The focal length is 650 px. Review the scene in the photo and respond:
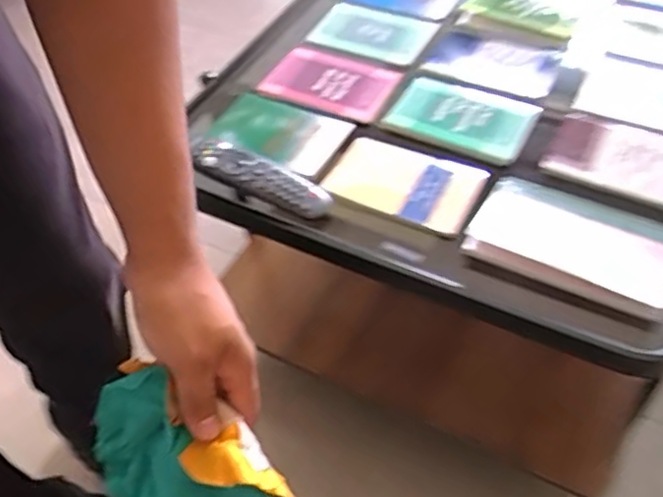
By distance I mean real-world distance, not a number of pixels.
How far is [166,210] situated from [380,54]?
0.50 meters

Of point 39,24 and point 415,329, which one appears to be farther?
point 415,329

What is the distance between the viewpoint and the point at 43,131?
1.674ft

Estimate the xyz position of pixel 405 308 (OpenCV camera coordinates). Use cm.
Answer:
(12.1, 9.9, 106.6)

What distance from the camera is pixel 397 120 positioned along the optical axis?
0.72 m

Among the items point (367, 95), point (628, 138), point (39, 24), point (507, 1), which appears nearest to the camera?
point (39, 24)

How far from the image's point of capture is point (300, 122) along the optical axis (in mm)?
717

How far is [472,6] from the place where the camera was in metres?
0.82

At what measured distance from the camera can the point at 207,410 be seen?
41.3cm

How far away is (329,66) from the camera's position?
79.2 cm

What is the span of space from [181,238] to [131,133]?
6.7 cm

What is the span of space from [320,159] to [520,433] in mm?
539

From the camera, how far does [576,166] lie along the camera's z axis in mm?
648

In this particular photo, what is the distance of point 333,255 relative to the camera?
63.6cm

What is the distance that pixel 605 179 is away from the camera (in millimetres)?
633

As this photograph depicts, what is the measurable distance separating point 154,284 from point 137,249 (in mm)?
24

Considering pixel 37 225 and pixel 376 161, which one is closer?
pixel 37 225

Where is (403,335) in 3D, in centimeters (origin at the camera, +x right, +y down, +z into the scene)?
(11.9, 14.3, 107.0)

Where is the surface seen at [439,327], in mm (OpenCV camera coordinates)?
(176, 129, 1053)

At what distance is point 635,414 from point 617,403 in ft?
0.09

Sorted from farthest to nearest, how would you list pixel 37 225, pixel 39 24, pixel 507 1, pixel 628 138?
pixel 507 1
pixel 628 138
pixel 37 225
pixel 39 24

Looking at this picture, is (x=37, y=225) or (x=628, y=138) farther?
(x=628, y=138)

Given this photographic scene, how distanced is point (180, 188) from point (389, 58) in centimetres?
49.2
